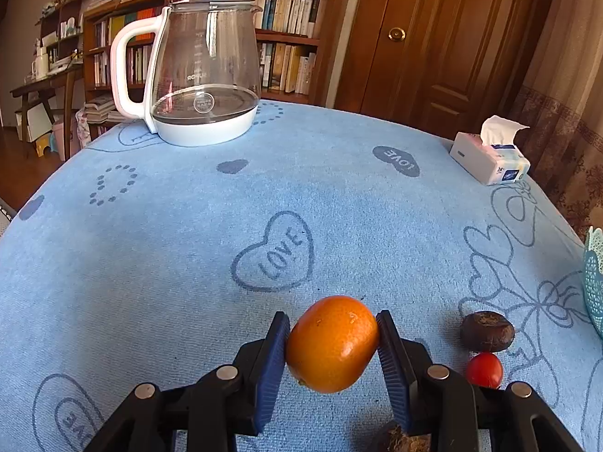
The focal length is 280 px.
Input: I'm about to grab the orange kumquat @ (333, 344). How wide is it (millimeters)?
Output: It measures about 32 millimeters.
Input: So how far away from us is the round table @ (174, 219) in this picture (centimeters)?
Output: The camera is 20.7 centimeters from the round table @ (174, 219).
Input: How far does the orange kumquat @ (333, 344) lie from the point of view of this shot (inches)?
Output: 3.9 inches or so.
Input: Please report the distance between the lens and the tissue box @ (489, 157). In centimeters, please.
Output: Roughly 36.0 centimeters.
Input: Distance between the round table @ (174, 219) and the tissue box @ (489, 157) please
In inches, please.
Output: Approximately 16.1 inches.
